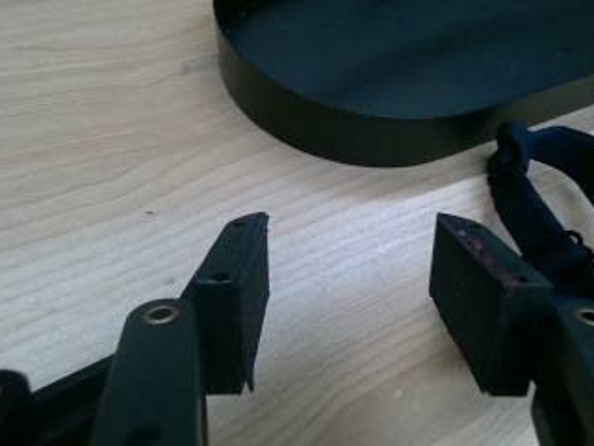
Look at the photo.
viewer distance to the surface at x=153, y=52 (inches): 8
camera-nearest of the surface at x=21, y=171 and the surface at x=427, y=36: surface at x=21, y=171
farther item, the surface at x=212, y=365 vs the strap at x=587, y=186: strap at x=587, y=186
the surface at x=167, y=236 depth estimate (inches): 6
